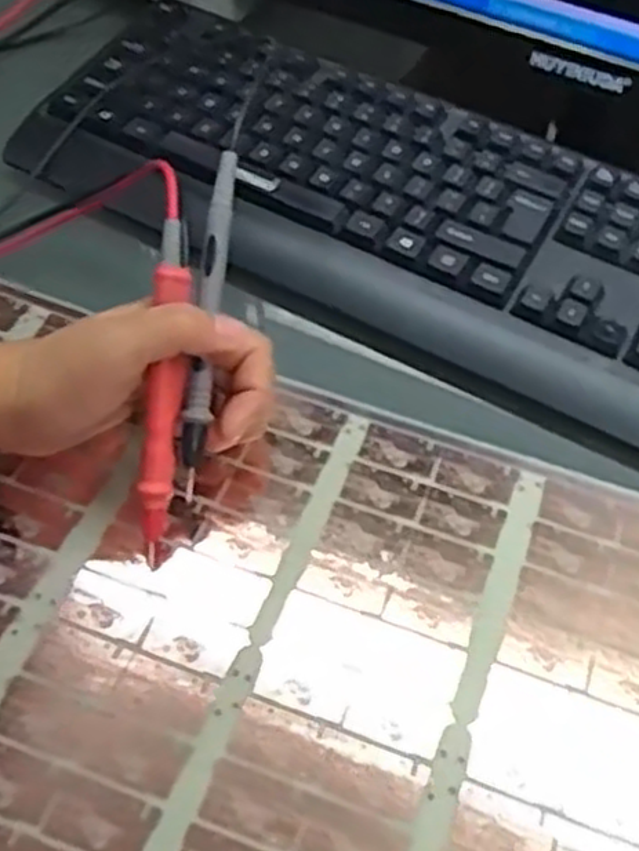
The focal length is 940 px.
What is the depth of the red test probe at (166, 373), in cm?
38.3
